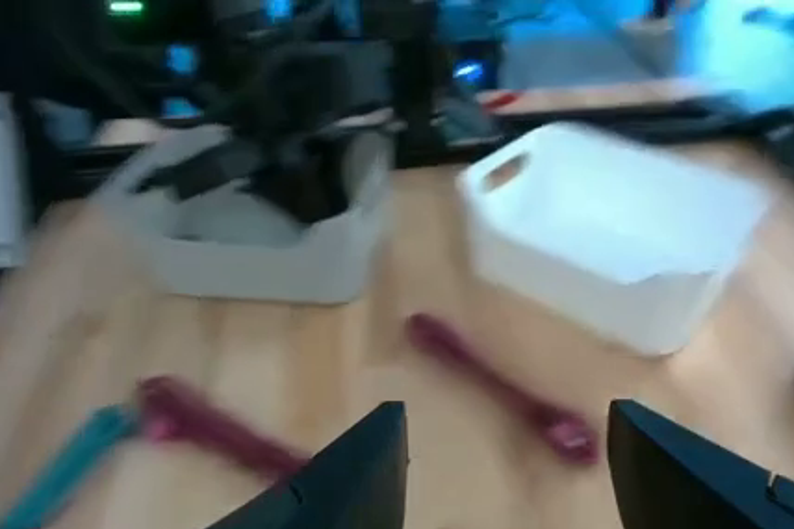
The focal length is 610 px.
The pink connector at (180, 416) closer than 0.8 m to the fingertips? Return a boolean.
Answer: true
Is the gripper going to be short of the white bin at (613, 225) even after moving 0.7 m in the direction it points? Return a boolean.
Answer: false
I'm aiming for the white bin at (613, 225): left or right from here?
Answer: Right, I think.
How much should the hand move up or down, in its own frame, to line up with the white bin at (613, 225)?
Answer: Shift 0.043 m down.
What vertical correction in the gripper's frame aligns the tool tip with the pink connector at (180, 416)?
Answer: The gripper should go 0.124 m down.
